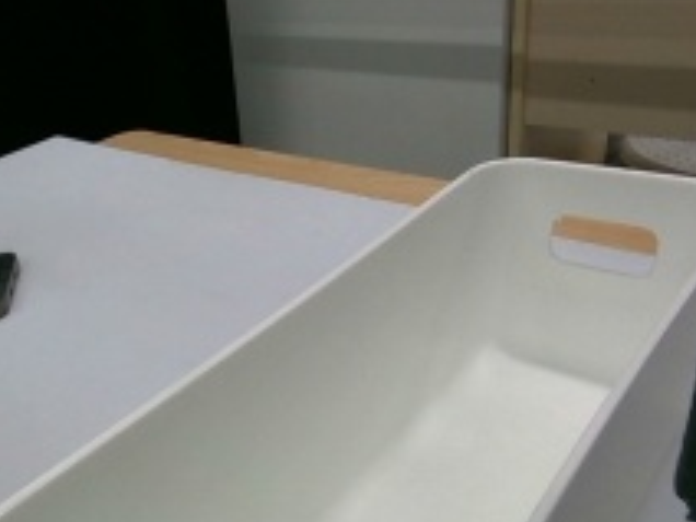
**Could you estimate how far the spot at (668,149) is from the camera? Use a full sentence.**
In this image, the depth of the spot at (668,149) is roughly 188.8 cm.

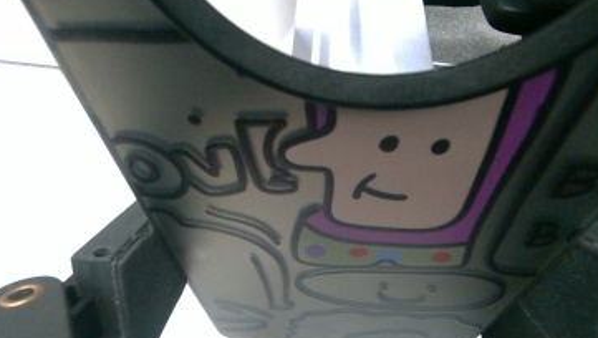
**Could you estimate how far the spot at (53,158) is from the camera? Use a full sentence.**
In this image, the depth of the spot at (53,158) is roughly 20.4 cm.

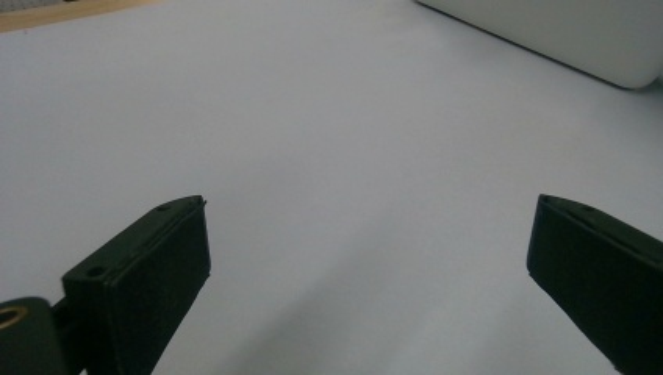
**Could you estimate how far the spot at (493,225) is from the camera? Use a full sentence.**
In this image, the depth of the spot at (493,225) is roughly 19.2 cm.

